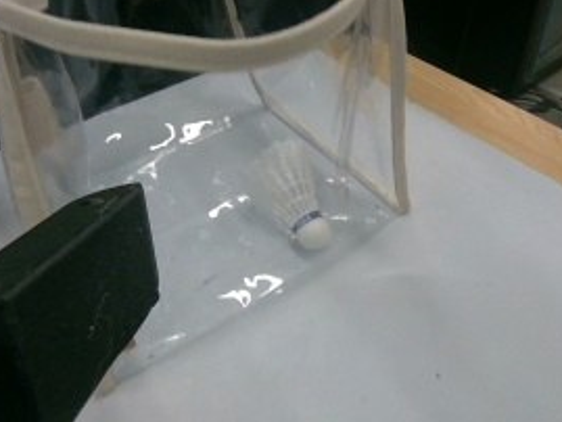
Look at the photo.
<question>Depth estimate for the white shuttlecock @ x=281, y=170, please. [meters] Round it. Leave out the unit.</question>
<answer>0.40</answer>
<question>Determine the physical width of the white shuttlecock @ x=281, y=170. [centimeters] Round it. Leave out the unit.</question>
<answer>5</answer>
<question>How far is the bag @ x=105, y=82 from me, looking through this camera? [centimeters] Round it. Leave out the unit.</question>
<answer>40</answer>
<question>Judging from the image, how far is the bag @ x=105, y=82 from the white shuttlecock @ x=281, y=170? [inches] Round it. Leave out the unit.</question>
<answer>7</answer>
